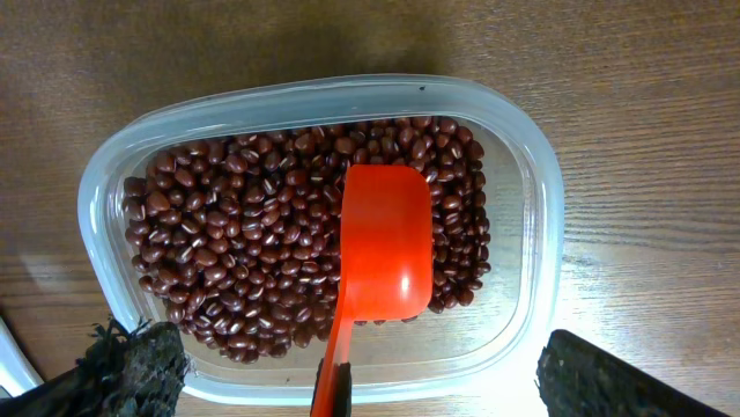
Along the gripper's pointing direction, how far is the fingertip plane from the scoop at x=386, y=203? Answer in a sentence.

In the gripper's forward direction, the gap from the tips to the scoop at x=386, y=203 measures 0.042 metres.

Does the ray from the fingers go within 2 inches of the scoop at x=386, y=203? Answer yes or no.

Yes.

